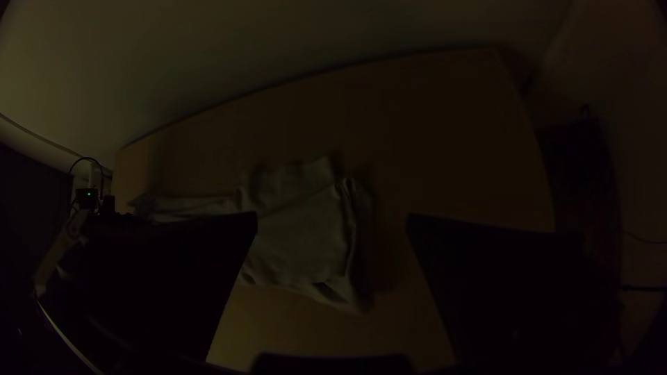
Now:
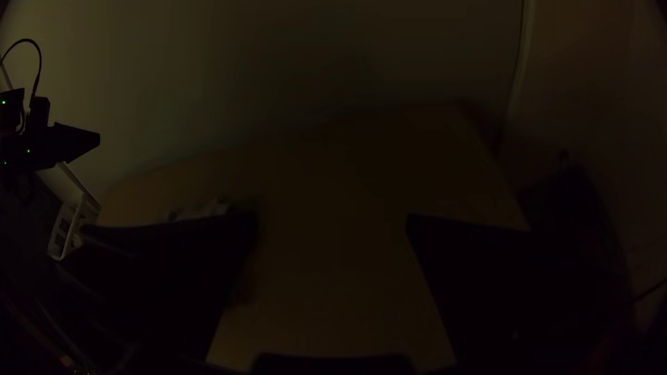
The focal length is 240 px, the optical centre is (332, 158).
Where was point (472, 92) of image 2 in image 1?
[514, 40]
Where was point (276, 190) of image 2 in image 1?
[298, 157]
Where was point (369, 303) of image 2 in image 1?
[401, 287]
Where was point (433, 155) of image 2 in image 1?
[476, 124]
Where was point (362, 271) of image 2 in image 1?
[396, 256]
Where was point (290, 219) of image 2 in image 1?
[319, 195]
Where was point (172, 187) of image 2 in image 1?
[180, 152]
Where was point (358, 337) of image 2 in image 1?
[389, 317]
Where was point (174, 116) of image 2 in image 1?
[166, 76]
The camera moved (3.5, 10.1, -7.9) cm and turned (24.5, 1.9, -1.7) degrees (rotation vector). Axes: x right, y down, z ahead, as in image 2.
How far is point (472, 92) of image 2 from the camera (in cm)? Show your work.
Same point in image 1: (514, 40)
Lens distortion: too large to triangulate
Depth by eye ~ 55.4 cm
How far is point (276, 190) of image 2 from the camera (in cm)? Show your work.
Same point in image 1: (298, 157)
Lens distortion: small
Corrected for the turn = (298, 157) rotated by (-24.5, -1.9, 1.7) degrees = (284, 265)
Shift in y = 265 - 190 = 75 px
Pixels from centre = 265 - 158 = 107 px
Depth = (focal length * move down - pixels from centre * move ahead) / shift = (240 * 10.1 - 107 * (-7.9)) / 75 = (2424 - (-845.3)) / 75 = 3269.3 / 75 = 43.6 cm
